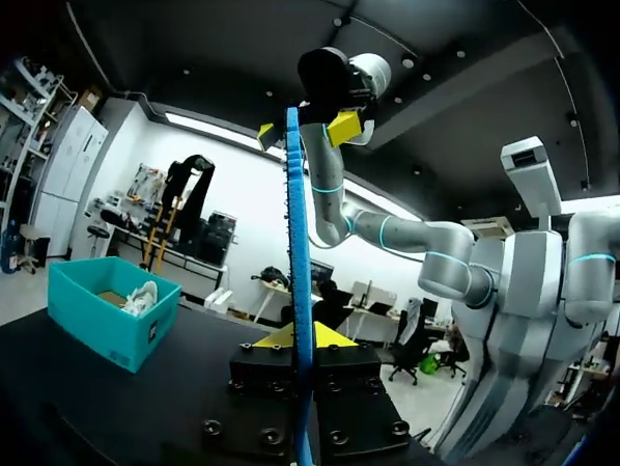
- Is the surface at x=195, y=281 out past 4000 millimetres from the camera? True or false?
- false
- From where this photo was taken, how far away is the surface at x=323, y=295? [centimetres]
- 211.8 centimetres
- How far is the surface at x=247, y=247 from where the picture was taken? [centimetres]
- 313.6 centimetres
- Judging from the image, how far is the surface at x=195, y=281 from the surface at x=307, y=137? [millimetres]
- 2997 millimetres
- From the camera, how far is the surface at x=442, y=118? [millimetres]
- 2139 millimetres
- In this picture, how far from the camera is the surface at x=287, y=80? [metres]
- 2.519 metres
